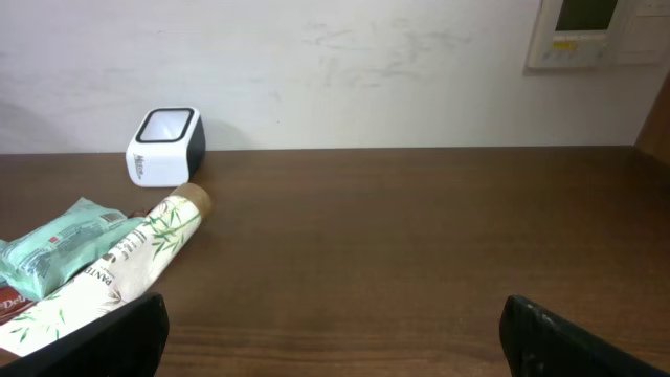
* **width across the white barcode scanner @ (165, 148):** 4.5 inches
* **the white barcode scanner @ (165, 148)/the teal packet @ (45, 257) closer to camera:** The teal packet
